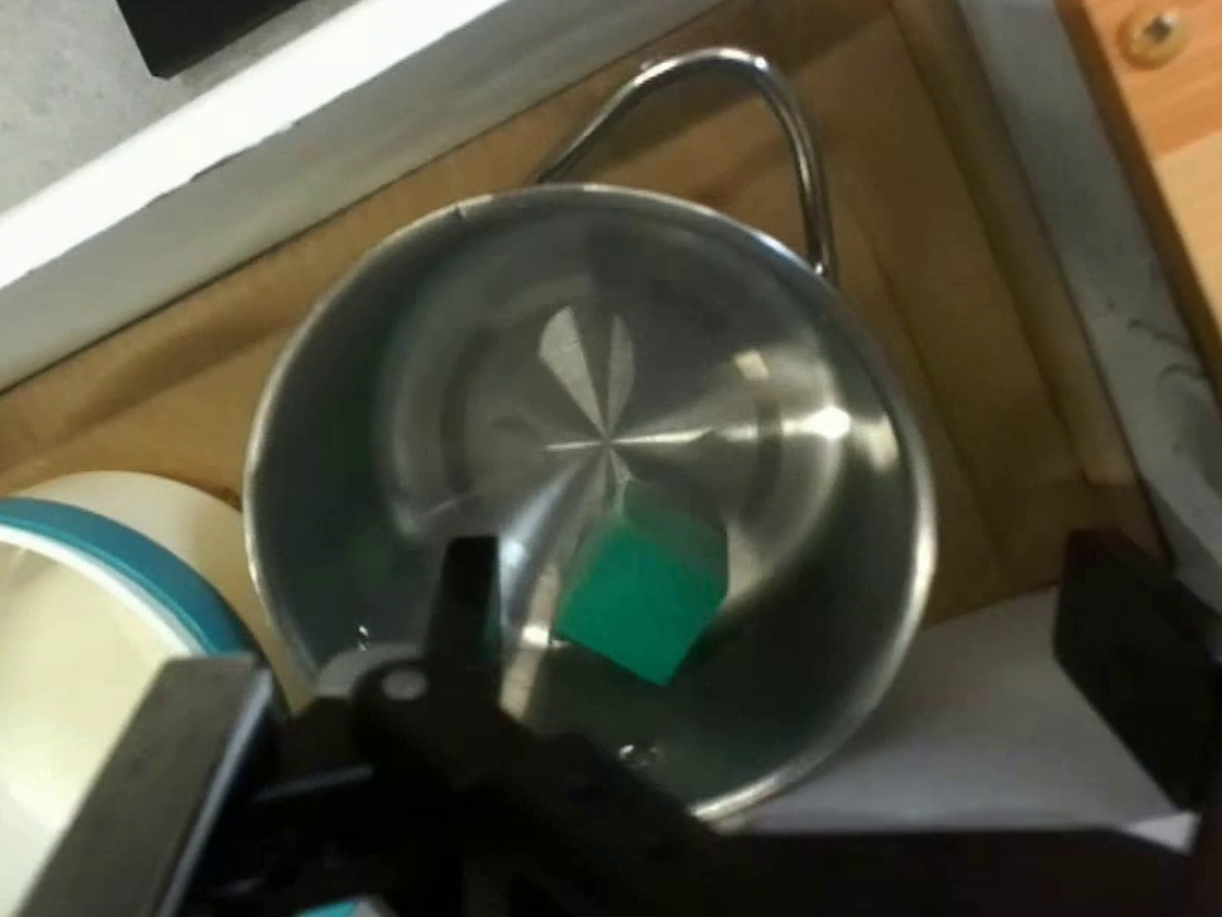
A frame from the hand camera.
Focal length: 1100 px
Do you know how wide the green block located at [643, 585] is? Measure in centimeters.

Approx. 3.1 centimeters.

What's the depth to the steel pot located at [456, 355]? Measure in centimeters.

Approx. 24.5 centimeters.

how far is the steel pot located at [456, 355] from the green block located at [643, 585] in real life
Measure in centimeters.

Approx. 6.6 centimeters.

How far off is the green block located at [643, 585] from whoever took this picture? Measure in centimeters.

Approx. 23.5 centimeters.

